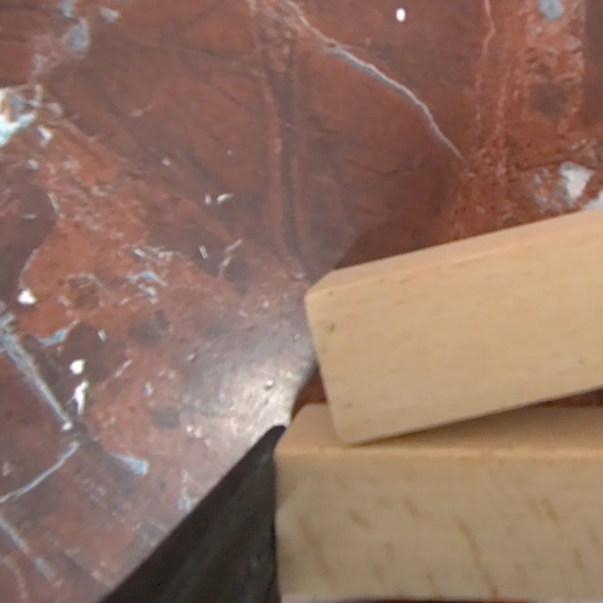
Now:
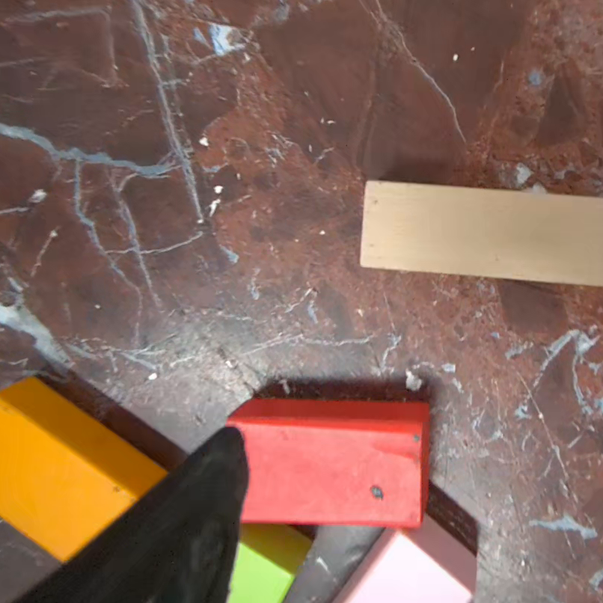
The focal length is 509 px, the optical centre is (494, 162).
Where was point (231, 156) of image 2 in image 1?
[79, 307]
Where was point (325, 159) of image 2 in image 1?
[234, 263]
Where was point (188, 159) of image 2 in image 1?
[11, 335]
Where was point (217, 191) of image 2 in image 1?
[76, 370]
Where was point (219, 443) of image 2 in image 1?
on the gripper
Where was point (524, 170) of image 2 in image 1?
[577, 173]
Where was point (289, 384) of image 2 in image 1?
out of view
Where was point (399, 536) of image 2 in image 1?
out of view
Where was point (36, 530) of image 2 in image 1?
out of view
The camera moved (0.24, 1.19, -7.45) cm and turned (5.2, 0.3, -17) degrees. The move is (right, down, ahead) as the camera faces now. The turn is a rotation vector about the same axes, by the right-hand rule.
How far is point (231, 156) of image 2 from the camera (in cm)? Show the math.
In image 1: (79, 307)
Lens distortion: small, but non-square pixels can throw off triangulation
Depth by eye: about 17.0 cm
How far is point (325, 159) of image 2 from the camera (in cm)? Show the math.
In image 1: (234, 263)
Lens distortion: small
Corrected for the turn = (234, 263) rotated by (-5.2, -0.3, 17) degrees = (201, 228)
Parallax in x = 201 - 325 = -124 px
Pixels from centre = 201 - 494 = -293 px
Depth = (focal length * move right - pixels from centre * move ahead) / parallax = (509 * 0.24 - (-293) * (-7.45)) / (-124) = (122.16 - 2182.85) / (-124) = -2060.69 / (-124) = 16.6 cm
